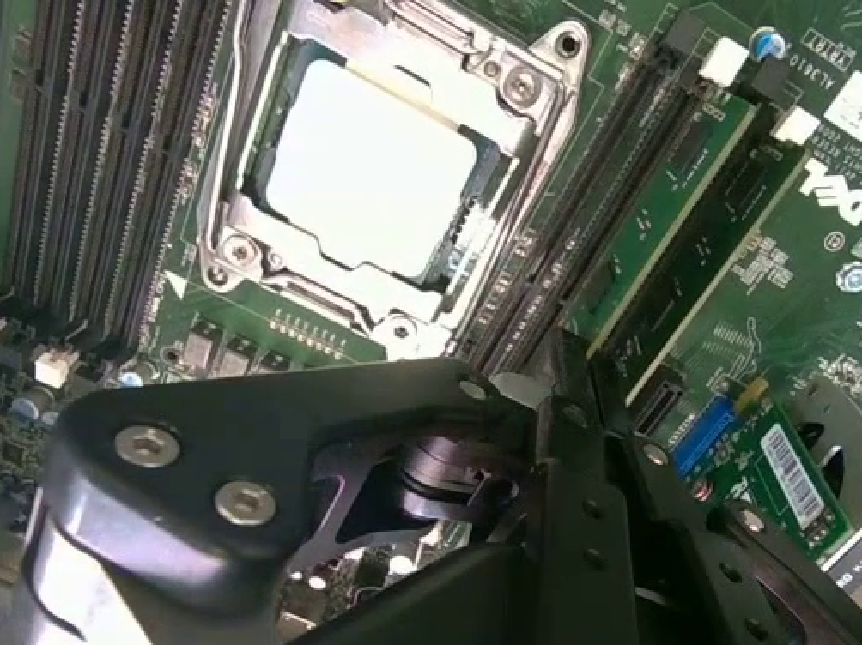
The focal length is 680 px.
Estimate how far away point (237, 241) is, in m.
0.17
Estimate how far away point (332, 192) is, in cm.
16.6
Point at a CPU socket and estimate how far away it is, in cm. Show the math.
Pixel: (407, 132)
Edge pixels: (239, 132), (532, 199)
Apparent span = sqrt((532 - 239)**2 + (199 - 132)**2) = 301 px
True span ~ 7.2 cm
Depth = focal length * true span / apparent span = 680 * 7.2 / 301 = 16.3 cm
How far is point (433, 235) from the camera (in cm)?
17.1
